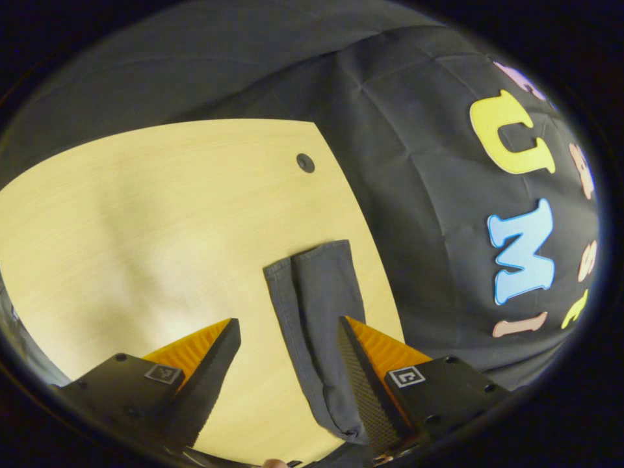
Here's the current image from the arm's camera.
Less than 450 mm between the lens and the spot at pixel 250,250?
yes
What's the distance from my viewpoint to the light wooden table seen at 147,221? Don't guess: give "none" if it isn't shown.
I'd estimate 171 mm.
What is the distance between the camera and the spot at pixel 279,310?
Estimated at 256 mm.
